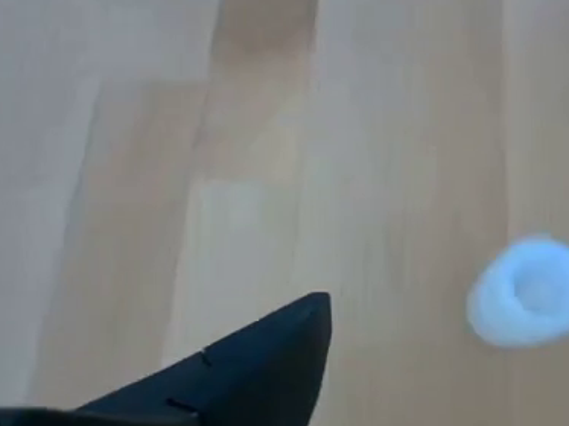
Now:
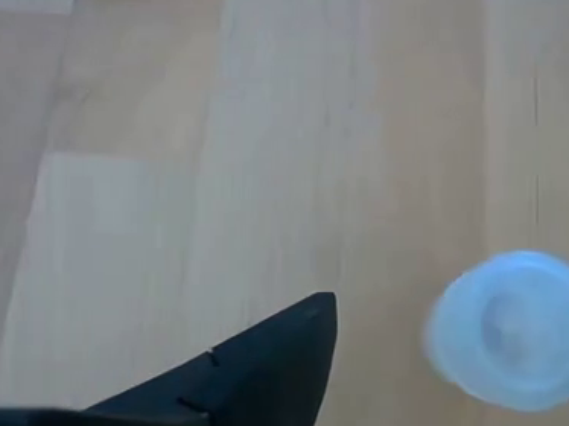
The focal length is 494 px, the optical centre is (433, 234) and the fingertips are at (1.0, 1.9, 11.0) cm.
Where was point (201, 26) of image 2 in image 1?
[298, 84]
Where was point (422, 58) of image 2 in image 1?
[457, 103]
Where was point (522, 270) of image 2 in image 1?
[535, 255]
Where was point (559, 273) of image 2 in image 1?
[559, 256]
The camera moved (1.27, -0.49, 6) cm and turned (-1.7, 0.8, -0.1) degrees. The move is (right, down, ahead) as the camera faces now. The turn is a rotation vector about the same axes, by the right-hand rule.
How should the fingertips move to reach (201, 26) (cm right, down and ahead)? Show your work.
Same point in image 1: (298, 84)
Lens distortion: small
Without the rotation = (298, 84) rotated by (1.7, -0.8, 0.1) degrees = (290, 67)
Disparity in x = 290 - 201 = 89 px
Pixels from centre = 290 - 433 = -143 px
Depth = (focal length * move right - pixels from centre * move ahead) / disparity = (494 * 1.27 - (-143) * 6) / 89 = (627.38 - (-858)) / 89 = 1485.38 / 89 = 16.7 cm
Right of the camera ~ -7.9 cm
Down from the camera ~ -7.1 cm
From the fingertips = (right, down, depth) - fingertips = (-7.9, -7.1, 16.7) - (1.0, 1.9, 11.0) = (-8.9, -9.0, 5.7) cm
Would closing now pinch that exact spot? no
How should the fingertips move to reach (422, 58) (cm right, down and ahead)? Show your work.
Same point in image 1: (457, 103)
Lens distortion: small
Without the rotation = (457, 103) rotated by (1.7, -0.8, 0.1) degrees = (451, 87)
Disparity in x = 451 - 422 = 29 px
Pixels from centre = 451 - 433 = 18 px
Depth = (focal length * move right - pixels from centre * move ahead) / disparity = (494 * 1.27 - 18 * 6) / 29 = (627.38 - 108) / 29 = 519.38 / 29 = 17.9 cm
Right of the camera = (x - centre x) * depth / focal length = (422 - 433) * 17.9 / 494 = -0.4 cm
Down from the camera = (y - centre y) * depth / focal length = (58 - 234) * 17.9 / 494 = -6.4 cm
From the fingertips = (right, down, depth) - fingertips = (-0.4, -6.4, 17.9) - (1.0, 1.9, 11.0) = (-1.4, -8.3, 6.9) cm
Would closing now pinch that exact spot? no
